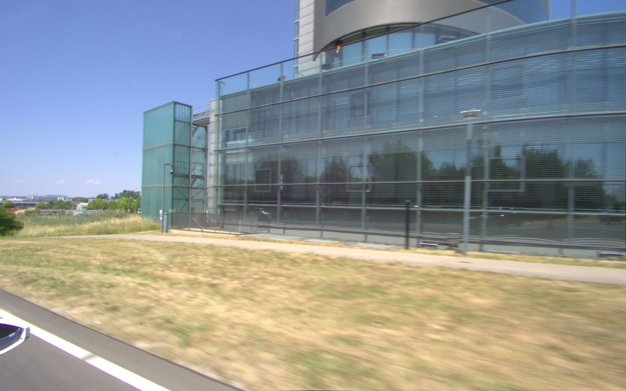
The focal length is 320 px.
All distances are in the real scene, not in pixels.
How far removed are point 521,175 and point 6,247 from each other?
19109 mm

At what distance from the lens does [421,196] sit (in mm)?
14501

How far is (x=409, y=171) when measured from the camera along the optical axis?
46.2 feet

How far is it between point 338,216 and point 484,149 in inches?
283

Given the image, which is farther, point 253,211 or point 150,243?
point 253,211

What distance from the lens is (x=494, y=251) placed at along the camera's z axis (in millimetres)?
12101

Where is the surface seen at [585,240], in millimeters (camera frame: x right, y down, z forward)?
(9824, 1363, 11558)

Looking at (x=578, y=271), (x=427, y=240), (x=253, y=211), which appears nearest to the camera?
(x=578, y=271)

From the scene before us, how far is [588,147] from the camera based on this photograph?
11.2m

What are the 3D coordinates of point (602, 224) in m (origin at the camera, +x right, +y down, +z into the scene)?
(10.30, 0.77, 11.41)

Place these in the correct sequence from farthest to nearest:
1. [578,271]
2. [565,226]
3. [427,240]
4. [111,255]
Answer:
1. [427,240]
2. [565,226]
3. [111,255]
4. [578,271]

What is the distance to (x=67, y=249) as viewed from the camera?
1104 centimetres

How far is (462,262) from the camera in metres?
8.97

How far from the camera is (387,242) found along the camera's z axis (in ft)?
48.4

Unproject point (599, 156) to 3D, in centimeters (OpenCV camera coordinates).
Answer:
(992, -151, 1111)

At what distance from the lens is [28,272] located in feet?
23.0

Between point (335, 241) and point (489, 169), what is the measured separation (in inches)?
274

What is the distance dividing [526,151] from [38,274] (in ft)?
49.4

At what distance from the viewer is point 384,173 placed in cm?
1563

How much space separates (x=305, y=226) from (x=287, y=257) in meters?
7.51

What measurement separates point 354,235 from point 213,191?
10635 millimetres

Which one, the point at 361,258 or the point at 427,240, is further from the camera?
the point at 427,240

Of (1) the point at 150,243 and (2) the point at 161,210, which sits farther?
(2) the point at 161,210
